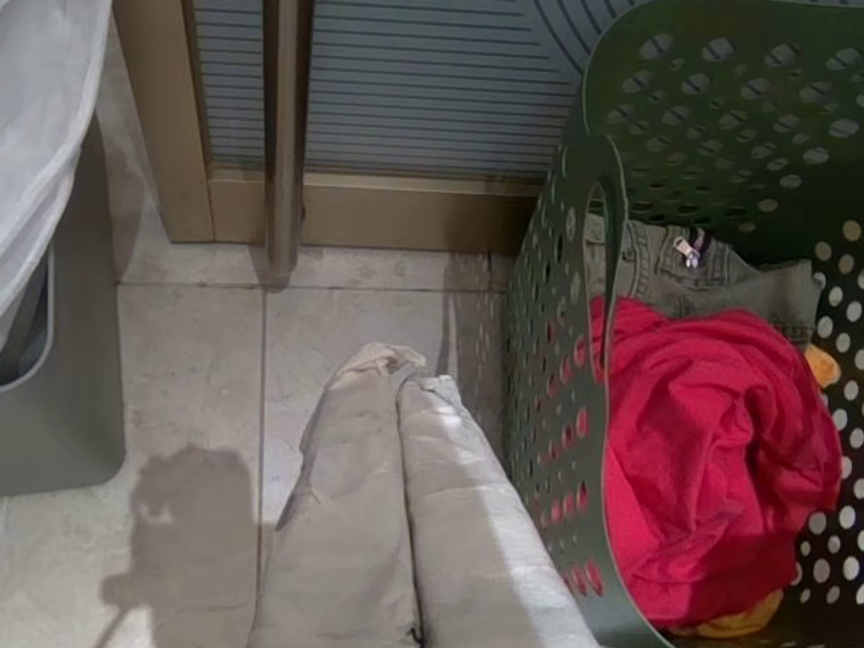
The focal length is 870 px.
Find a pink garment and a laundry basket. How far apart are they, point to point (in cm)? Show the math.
Pink garment: pixel (723, 438), depth ≈ 55.8 cm
Laundry basket: pixel (854, 135), depth ≈ 58.3 cm
Difference in the image plane ≈ 23.0 cm
Depth difference = 58.3 - 55.8 = 2.5 cm
Straight-line distance = √(difference in the image plane² + depth difference²) = √(23.0² + 2.5²) = 23.1 cm
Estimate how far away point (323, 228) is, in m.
0.730
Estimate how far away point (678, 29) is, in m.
0.508
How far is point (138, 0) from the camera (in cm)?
45.9
